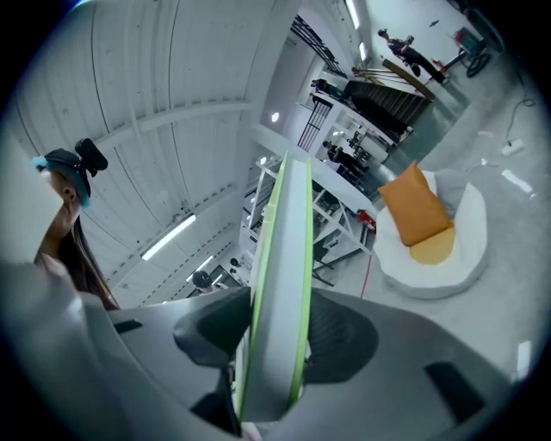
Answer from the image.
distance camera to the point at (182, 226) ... 1.95 metres
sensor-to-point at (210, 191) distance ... 2.54 metres
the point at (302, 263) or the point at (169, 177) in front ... the point at (302, 263)
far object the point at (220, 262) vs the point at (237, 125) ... the point at (220, 262)
